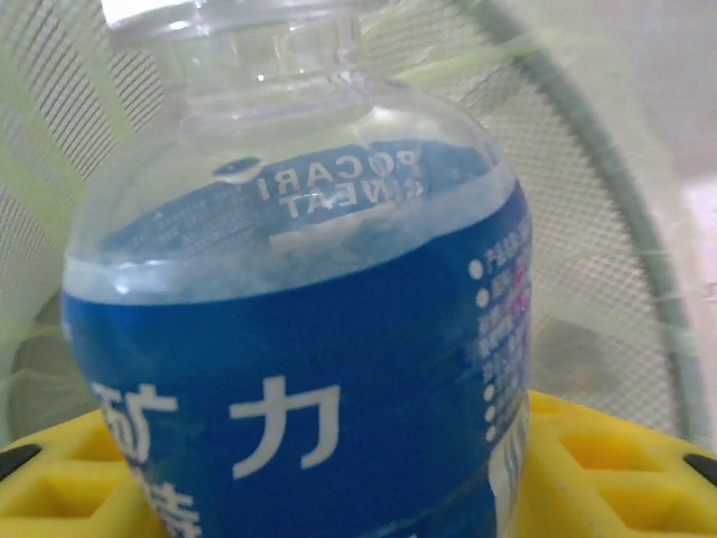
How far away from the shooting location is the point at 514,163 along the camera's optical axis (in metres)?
0.16

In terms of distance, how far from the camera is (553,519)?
0.06 meters

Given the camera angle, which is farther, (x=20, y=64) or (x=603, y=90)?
(x=603, y=90)

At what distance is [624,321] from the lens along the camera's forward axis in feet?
0.50

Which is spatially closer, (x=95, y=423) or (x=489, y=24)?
(x=95, y=423)

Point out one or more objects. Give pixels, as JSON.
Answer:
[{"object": "blue-labelled bottle", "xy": [304, 380]}]

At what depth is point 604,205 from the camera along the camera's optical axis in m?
0.15

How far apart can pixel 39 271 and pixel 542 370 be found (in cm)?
25.7

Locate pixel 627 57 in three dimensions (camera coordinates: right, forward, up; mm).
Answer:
(183, 293, 141)

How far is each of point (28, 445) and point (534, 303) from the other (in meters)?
0.17

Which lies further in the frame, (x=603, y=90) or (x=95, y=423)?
(x=603, y=90)

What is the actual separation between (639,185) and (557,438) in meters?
0.11

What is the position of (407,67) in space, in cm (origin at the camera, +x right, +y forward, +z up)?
(1.7, 15.0, 6.9)

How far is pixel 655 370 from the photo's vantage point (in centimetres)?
14.6

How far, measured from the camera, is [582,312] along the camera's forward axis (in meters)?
0.16

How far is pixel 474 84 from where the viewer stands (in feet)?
0.49

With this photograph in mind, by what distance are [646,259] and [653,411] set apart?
5.1 cm

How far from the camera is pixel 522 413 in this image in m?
0.07
